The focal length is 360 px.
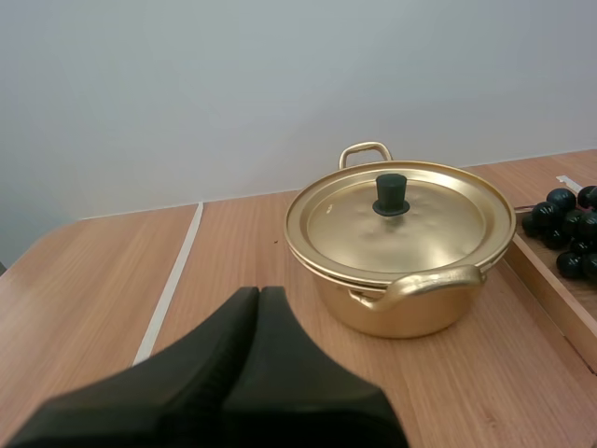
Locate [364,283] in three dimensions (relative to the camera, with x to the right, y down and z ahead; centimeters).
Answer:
(3.5, 3.6, 21.4)

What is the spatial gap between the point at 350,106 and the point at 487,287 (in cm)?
25.8

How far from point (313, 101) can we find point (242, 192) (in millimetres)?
156

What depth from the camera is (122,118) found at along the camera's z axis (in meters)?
0.434

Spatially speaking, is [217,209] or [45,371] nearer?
[45,371]

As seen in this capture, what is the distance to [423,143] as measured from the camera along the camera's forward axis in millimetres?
470

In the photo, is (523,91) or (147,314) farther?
(523,91)

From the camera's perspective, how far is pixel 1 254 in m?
0.537

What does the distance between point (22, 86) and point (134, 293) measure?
0.278m

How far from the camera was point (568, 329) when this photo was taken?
0.248 metres

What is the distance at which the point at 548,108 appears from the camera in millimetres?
450

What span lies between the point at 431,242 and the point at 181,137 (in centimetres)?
33.7

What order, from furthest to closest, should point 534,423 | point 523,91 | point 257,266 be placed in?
point 523,91 → point 257,266 → point 534,423

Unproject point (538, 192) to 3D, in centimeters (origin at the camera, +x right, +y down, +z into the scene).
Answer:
(26.7, -3.4, 41.1)

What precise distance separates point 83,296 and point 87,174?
188 mm

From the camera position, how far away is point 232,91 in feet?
1.391

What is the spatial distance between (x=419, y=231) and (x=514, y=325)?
0.103m

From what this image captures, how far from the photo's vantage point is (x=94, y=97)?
420 millimetres

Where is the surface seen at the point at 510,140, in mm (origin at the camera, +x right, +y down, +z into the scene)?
(269, -108, 471)

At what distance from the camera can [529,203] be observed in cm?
39.6

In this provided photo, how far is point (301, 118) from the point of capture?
17.52 inches

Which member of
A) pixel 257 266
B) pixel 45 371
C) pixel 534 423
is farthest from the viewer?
pixel 257 266

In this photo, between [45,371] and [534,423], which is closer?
[534,423]
